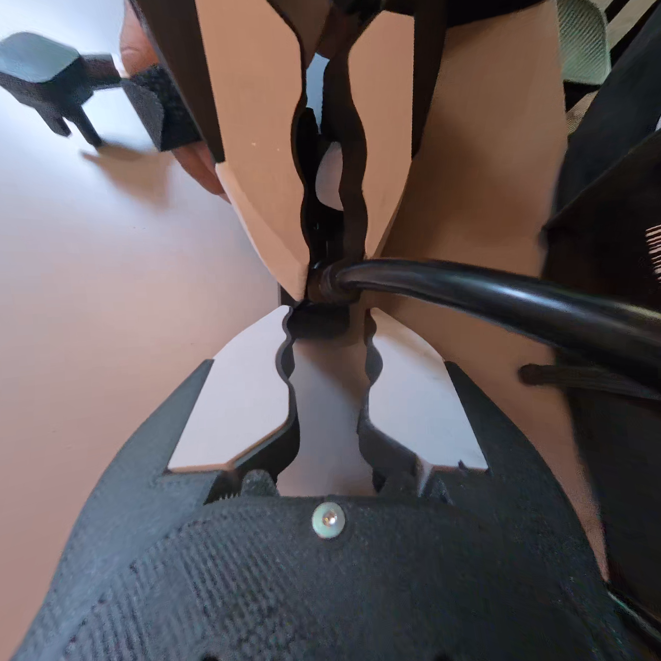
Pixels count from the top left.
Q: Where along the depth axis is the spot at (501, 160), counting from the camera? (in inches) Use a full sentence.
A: The scene depth at the spot at (501, 160) is 7.7 inches.
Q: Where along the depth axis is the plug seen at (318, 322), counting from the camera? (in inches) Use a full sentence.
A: The scene depth at the plug seen at (318, 322) is 6.0 inches.
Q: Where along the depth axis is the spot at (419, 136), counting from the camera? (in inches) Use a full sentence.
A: The scene depth at the spot at (419, 136) is 4.2 inches.
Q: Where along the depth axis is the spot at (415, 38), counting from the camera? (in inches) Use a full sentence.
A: The scene depth at the spot at (415, 38) is 3.7 inches.
